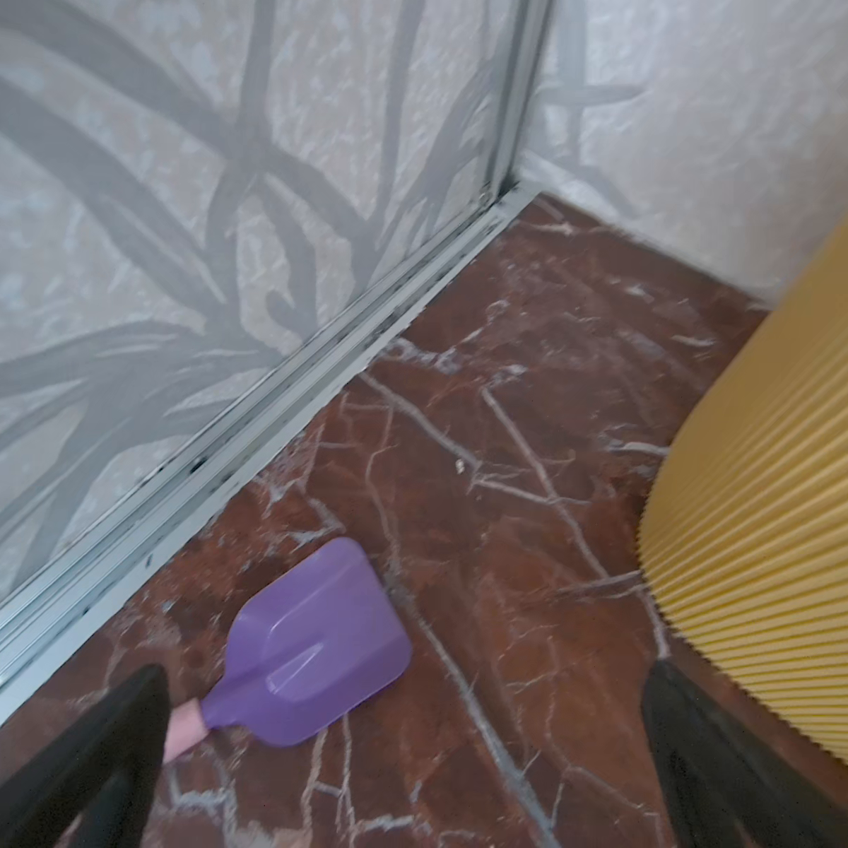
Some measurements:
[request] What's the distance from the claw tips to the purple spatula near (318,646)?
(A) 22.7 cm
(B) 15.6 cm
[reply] B
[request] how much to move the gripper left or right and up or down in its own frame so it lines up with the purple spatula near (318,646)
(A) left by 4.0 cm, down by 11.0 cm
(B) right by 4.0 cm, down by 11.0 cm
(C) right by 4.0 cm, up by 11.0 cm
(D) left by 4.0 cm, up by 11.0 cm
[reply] A
